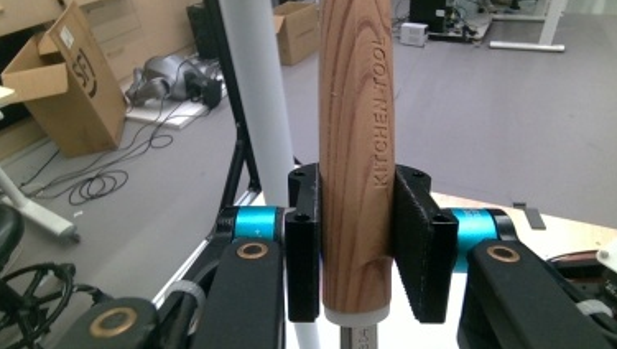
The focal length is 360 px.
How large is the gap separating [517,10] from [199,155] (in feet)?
10.466

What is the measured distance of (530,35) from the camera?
109.09 inches

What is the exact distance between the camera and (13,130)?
7.021 ft

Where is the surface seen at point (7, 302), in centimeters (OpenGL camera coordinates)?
(-87.2, -37.0, -105.7)

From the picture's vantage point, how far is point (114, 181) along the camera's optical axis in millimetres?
1817

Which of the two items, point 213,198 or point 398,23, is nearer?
point 213,198

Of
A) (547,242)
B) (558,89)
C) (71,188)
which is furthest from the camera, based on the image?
(558,89)

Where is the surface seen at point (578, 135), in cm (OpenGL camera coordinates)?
(134.6, 19.3, -172.2)

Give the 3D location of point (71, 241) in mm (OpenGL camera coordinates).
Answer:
(-991, -279, -1518)

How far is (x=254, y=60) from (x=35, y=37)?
93.70 inches

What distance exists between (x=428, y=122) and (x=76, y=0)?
6.909ft

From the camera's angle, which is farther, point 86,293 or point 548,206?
point 548,206

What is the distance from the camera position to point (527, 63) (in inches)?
95.46

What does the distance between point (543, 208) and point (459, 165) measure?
1.278ft

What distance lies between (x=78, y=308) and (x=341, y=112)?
1473 mm

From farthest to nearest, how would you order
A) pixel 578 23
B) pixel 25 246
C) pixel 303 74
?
pixel 578 23 > pixel 303 74 > pixel 25 246

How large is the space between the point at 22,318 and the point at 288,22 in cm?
230.1

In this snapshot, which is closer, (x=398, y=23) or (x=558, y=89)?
(x=558, y=89)

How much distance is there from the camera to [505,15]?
10.412ft

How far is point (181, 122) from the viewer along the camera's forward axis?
2.182m

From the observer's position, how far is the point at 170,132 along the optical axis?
2.155 meters

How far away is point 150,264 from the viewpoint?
1369 mm

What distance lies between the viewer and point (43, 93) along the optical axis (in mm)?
1716
